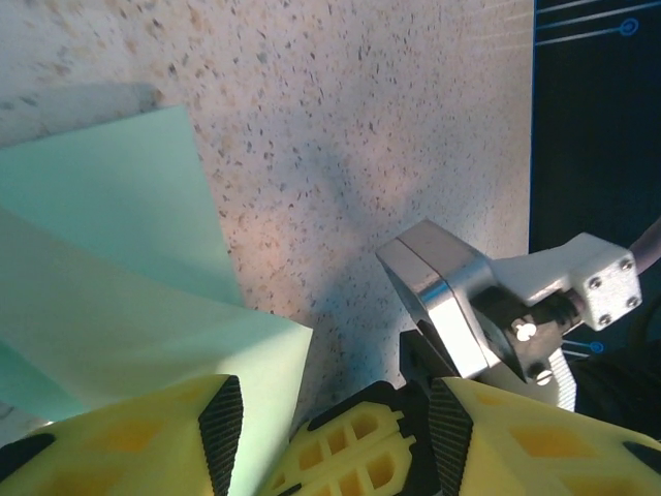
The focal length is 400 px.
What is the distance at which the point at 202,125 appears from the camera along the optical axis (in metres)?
0.116

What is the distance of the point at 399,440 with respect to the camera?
14.0 cm

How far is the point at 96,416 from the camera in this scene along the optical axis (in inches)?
2.68

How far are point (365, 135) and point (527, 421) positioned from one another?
147 millimetres

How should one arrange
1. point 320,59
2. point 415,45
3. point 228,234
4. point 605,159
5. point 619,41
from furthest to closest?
point 605,159 > point 619,41 > point 415,45 > point 320,59 > point 228,234

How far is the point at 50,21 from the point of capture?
84mm

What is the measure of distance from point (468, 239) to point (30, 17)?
1.003 ft

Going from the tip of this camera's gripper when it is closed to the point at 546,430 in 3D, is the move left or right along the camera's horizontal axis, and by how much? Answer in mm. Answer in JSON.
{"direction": "right", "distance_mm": 36}

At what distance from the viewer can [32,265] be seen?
0.083 metres

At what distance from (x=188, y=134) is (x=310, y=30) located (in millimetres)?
70

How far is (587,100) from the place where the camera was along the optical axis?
496mm

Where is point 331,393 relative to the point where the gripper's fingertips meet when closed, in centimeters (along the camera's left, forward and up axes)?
(0.1, 9.1, -3.2)

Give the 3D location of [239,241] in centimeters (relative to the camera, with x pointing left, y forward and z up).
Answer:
(3.0, 13.2, 0.2)

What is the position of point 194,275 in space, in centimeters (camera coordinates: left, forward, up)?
(4.0, 11.9, -0.8)

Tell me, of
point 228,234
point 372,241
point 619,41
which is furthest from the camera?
point 619,41

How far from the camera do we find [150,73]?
4.03 inches

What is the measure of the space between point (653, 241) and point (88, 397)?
15.4cm

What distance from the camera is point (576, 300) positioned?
0.355 ft

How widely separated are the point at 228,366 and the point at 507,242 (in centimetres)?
40.6

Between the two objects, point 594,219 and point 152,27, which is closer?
point 152,27

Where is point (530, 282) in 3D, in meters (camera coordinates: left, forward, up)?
(-0.055, 0.109, -0.010)

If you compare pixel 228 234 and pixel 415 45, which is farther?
pixel 415 45

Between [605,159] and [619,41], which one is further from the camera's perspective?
[605,159]

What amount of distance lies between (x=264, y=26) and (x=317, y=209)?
0.223 feet

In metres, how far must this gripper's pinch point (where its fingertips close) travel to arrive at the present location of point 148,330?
0.051

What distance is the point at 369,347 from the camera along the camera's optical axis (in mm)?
209

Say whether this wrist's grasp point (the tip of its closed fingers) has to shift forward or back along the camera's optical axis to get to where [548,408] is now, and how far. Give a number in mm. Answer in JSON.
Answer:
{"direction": "back", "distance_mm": 22}
